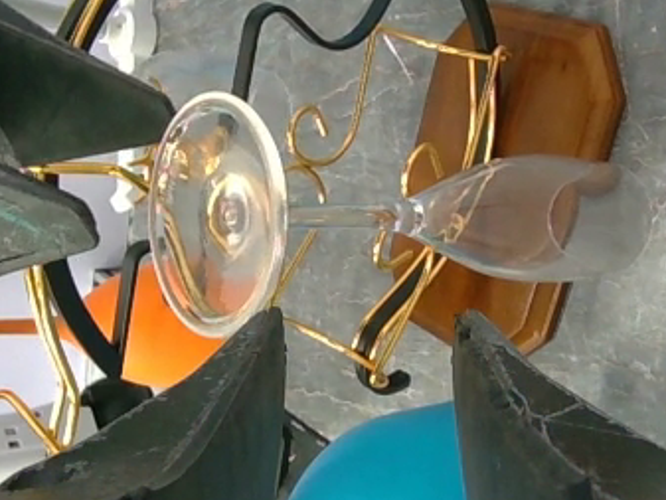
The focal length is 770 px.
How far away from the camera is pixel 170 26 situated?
78.9 cm

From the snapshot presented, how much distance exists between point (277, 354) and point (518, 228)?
188mm

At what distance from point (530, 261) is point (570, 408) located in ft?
0.736

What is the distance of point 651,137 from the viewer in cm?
40.1

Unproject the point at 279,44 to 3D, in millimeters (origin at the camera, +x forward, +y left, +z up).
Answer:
(647, 44, 172)

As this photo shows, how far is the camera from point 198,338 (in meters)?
0.457

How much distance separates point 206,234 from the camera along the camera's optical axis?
0.757 ft

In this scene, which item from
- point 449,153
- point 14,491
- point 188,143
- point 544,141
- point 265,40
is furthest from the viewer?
point 265,40

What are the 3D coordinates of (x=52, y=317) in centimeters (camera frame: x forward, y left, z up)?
(31.1, 11.1, -2.7)

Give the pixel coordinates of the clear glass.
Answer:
(396, 222)

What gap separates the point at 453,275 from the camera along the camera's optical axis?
49.4cm

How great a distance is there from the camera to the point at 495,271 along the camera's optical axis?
0.311 metres

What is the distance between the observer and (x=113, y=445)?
8.6 cm

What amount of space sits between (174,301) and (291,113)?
0.424 metres

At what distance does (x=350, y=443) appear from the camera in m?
0.315

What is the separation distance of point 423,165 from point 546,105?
0.353 ft

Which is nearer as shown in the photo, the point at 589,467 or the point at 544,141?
the point at 589,467

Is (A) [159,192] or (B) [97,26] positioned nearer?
(A) [159,192]
